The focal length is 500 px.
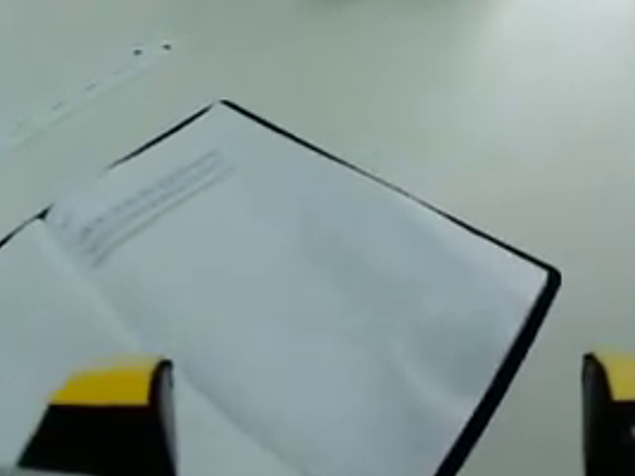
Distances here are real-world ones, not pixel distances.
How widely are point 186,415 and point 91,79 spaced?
0.37m

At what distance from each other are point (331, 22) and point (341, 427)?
46.8 centimetres

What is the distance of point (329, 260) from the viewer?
0.31 meters

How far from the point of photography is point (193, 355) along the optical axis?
10.52 inches

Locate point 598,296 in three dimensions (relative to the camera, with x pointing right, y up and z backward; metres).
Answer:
(0.183, -0.046, -0.296)

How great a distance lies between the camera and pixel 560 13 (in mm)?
607

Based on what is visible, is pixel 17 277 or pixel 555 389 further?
pixel 17 277

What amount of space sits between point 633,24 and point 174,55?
0.66 metres

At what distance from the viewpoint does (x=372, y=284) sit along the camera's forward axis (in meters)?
0.30

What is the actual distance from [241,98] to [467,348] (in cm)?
30.1

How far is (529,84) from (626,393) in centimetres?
45.5

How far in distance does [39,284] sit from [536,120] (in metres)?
0.43

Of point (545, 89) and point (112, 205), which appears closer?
point (112, 205)

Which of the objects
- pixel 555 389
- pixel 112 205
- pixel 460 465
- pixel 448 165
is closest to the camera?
pixel 460 465

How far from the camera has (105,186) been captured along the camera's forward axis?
0.35 meters

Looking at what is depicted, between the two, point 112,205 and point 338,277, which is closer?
point 338,277

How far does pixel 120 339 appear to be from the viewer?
0.27 m

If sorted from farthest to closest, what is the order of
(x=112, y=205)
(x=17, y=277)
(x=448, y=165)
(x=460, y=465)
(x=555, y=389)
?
(x=448, y=165)
(x=112, y=205)
(x=17, y=277)
(x=555, y=389)
(x=460, y=465)

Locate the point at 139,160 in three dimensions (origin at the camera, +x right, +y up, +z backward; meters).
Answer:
(-0.140, 0.055, -0.372)

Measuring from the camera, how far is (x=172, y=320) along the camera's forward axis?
28.2cm

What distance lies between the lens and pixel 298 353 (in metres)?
0.27

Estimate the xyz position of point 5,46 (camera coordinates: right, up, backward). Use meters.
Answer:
(-0.414, 0.220, -0.527)

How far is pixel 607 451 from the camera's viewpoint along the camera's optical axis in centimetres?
7.3
